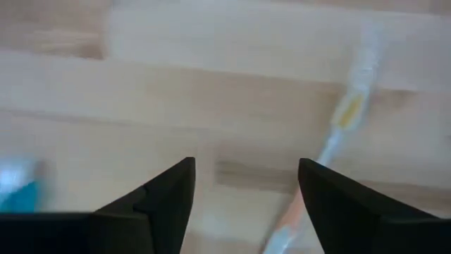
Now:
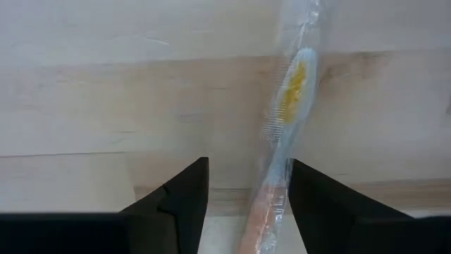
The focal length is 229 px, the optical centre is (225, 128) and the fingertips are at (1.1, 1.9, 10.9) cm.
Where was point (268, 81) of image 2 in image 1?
[332, 101]
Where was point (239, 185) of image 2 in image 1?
[291, 168]
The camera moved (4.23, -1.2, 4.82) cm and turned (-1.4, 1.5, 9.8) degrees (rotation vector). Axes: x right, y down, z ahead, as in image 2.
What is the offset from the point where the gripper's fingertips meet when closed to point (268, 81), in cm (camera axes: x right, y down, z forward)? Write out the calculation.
In image 1: (332, 101)
Lens distortion: small
Corrected for the turn = (332, 101) rotated by (1.4, -1.5, -9.8) degrees = (319, 78)
Disparity in x = 319 - 268 = 51 px
Pixels from centre = 319 - 225 = 94 px
Depth = (focal length × move right - pixels from centre × move ahead) / disparity = (229 × 4.23 - 94 × 4.82) / 51 = (968.67 - 453.08) / 51 = 515.59 / 51 = 10.1 cm
Right of the camera = (x - centre x) × depth / focal length = (268 - 225) × 10.1 / 229 = 1.9 cm
Down from the camera = (y - centre y) × depth / focal length = (81 - 128) × 10.1 / 229 = -2.1 cm
Offset = (right, down, depth) - fingertips = (1.9, -2.1, 10.1) - (1.1, 1.9, 10.9) = (0.8, -4.0, -0.8) cm
Between the fingers? no
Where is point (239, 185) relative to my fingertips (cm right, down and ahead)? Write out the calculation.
In image 1: (291, 168)
Lens distortion: small
Corrected for the turn = (291, 168) rotated by (1.4, -1.5, -9.8) degrees = (290, 151)
Disparity in x = 290 - 239 = 51 px
Pixels from centre = 290 - 225 = 65 px
Depth = (focal length × move right - pixels from centre × move ahead) / disparity = (229 × 4.23 - 65 × 4.82) / 51 = (968.67 - 313.3) / 51 = 655.37 / 51 = 12.9 cm
Right of the camera = (x - centre x) × depth / focal length = (239 - 225) × 12.9 / 229 = 0.8 cm
Down from the camera = (y - centre y) × depth / focal length = (185 - 128) × 12.9 / 229 = 3.2 cm
Offset = (right, down, depth) - fingertips = (0.8, 3.2, 12.9) - (1.1, 1.9, 10.9) = (-0.3, 1.3, 2.0) cm
Between the fingers? no
